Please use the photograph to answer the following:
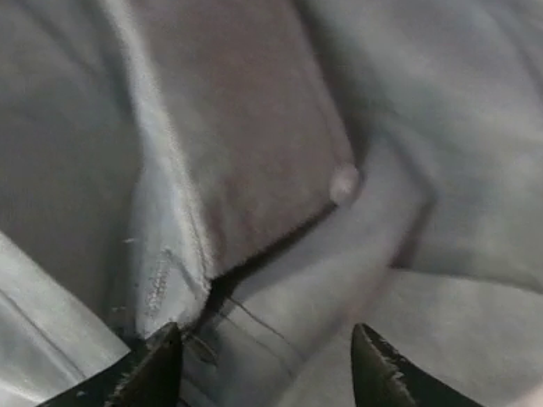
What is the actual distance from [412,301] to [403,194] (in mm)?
34

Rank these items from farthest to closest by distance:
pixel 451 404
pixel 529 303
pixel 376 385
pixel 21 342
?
pixel 529 303
pixel 21 342
pixel 376 385
pixel 451 404

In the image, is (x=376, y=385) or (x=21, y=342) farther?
(x=21, y=342)

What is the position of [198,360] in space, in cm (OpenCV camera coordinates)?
(-2.0, 4.3, 14.5)

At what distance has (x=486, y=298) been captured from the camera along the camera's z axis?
0.165 metres

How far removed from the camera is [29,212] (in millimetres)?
132

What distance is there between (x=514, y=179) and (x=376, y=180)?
0.040 meters

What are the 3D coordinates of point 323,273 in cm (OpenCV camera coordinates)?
(1.5, 2.0, 15.3)

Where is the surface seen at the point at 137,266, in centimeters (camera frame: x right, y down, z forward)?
(-3.7, 1.7, 14.8)

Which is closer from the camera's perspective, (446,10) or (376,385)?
(376,385)

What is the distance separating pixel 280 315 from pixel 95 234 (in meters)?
0.054

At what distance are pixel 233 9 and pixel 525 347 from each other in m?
0.130

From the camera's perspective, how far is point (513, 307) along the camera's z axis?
0.165 metres

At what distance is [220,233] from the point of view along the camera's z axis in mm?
132

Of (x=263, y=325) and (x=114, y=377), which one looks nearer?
(x=114, y=377)

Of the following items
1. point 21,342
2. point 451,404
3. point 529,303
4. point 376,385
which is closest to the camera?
point 451,404

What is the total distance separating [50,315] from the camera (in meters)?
0.134

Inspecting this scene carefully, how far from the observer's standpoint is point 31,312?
0.134 meters

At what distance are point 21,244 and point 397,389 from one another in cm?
9.3

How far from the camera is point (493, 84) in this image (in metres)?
0.151

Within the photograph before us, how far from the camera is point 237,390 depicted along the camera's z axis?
0.146 metres

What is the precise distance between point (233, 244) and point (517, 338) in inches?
3.78

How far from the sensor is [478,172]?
16.2cm
